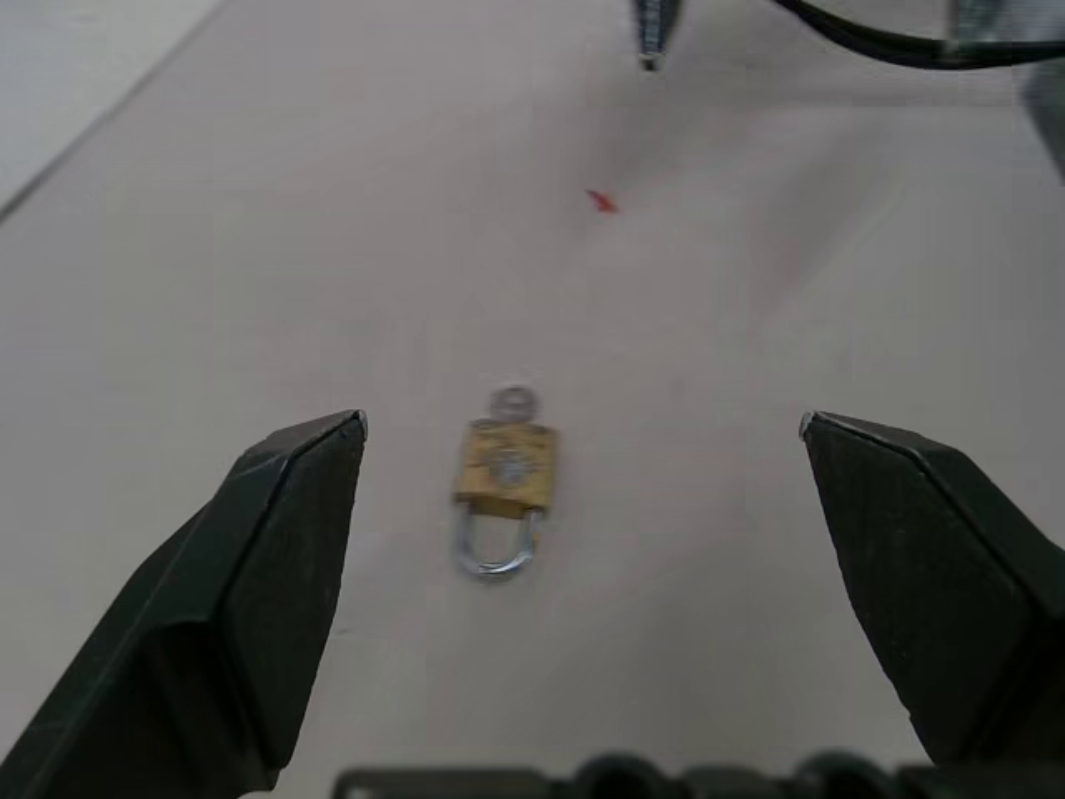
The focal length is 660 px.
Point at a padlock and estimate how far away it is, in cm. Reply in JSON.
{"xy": [508, 456], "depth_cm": 15.3}
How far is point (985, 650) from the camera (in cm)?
6.4
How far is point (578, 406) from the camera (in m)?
0.17
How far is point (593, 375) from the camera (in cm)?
17.6
